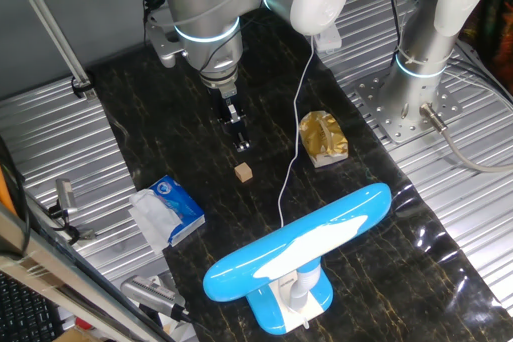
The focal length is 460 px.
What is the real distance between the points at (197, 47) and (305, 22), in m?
0.184
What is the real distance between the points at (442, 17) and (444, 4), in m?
0.035
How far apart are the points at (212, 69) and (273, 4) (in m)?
0.157
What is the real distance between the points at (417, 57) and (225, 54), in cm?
50.1
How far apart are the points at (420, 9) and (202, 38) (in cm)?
50.1
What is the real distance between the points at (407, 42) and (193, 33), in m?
0.544
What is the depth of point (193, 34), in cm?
68.6
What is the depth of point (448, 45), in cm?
101.6
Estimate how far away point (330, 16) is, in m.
0.666
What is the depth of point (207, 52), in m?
0.718
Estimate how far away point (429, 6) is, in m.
0.927
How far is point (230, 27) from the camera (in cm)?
70.0
